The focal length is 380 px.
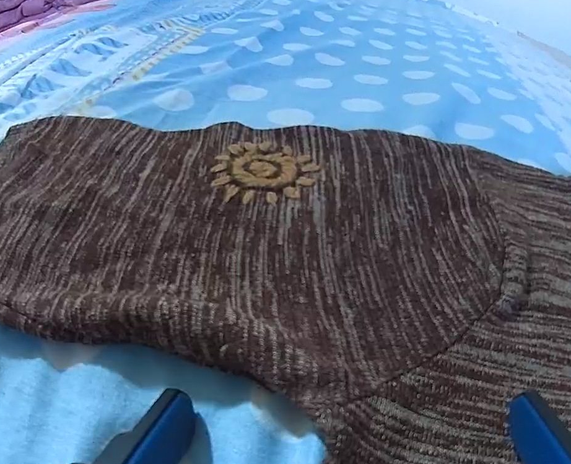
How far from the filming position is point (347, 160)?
19.7cm

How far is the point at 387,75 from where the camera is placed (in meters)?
0.323

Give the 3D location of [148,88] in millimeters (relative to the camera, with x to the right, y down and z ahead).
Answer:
(-111, -115, 274)

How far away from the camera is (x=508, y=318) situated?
126 millimetres

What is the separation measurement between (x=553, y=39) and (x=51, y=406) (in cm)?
242.4

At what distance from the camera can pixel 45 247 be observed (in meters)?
0.141

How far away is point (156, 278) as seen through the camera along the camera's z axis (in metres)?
0.137

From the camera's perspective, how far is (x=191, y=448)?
9.7 cm

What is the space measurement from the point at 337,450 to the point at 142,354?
0.072 meters

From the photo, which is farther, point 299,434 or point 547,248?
point 547,248

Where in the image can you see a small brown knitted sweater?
(484, 370)

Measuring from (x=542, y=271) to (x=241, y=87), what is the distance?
0.242 meters

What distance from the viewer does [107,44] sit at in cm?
35.9

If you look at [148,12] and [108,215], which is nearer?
[108,215]

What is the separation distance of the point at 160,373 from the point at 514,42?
919 mm

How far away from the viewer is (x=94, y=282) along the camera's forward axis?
0.134 m

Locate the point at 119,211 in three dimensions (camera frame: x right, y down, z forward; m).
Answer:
(-0.077, -0.011, 0.165)

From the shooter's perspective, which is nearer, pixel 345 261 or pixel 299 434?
pixel 299 434
